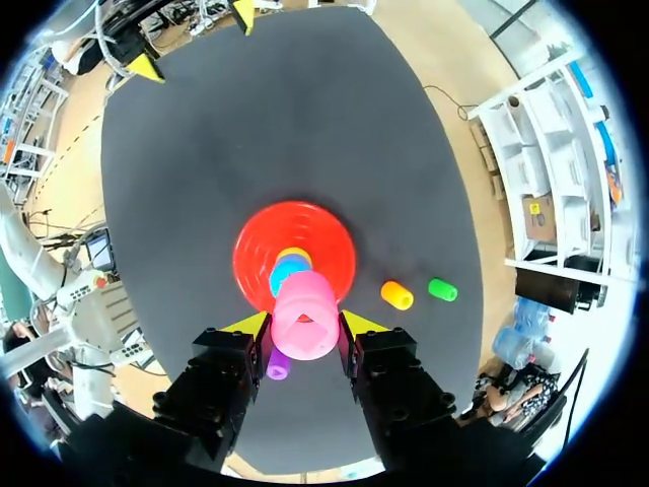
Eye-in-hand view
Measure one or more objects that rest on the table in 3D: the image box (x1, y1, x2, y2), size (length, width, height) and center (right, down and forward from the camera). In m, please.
- green plastic cup: [428, 278, 458, 301]; [0.027, 0.026, 0.050]; [0.193, 0.076, 0.307] m

